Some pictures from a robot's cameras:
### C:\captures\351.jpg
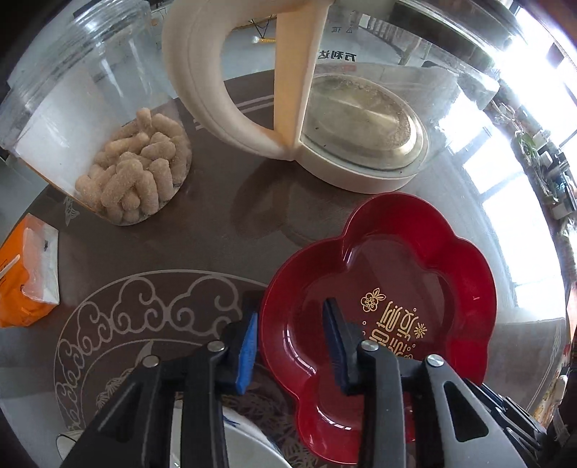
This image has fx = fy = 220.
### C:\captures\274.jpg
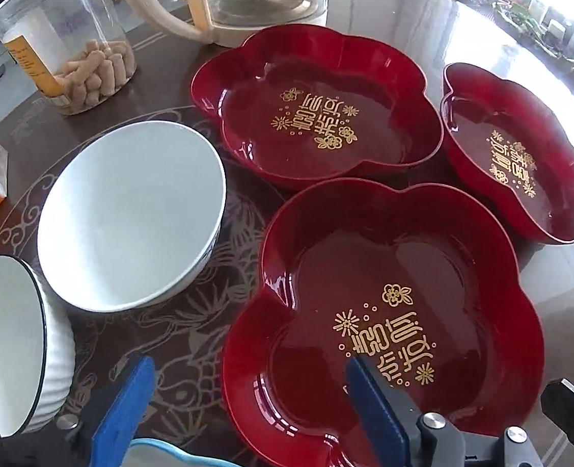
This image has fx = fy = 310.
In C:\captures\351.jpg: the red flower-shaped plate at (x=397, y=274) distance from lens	15 centimeters
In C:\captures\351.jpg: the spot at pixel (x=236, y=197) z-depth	16 centimeters
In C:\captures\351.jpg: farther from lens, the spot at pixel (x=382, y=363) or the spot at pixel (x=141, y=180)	the spot at pixel (x=141, y=180)
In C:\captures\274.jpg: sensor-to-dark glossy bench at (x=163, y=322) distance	17 centimeters
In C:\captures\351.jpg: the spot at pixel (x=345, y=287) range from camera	14 centimeters
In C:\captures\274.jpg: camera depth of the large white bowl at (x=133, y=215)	18 centimeters
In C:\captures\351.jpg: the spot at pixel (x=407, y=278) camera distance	15 centimeters
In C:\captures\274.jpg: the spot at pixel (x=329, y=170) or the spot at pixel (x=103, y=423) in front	the spot at pixel (x=103, y=423)
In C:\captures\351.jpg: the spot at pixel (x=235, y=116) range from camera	10 centimeters
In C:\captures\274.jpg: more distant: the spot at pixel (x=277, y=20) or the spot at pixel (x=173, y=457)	the spot at pixel (x=277, y=20)
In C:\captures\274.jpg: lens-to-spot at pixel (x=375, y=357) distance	16 centimeters
